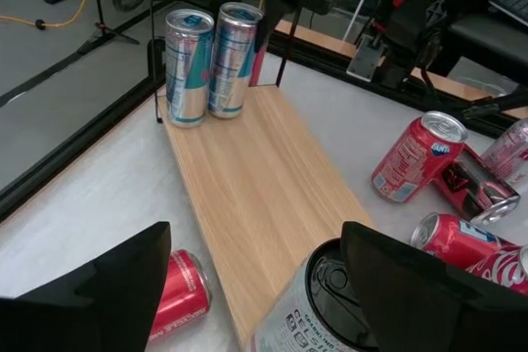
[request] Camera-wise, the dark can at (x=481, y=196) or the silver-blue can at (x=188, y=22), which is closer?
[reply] silver-blue can
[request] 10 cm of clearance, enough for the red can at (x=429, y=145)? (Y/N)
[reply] Y
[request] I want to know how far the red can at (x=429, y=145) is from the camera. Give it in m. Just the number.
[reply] 0.369
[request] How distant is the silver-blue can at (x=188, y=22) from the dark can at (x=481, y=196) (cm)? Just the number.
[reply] 42.6
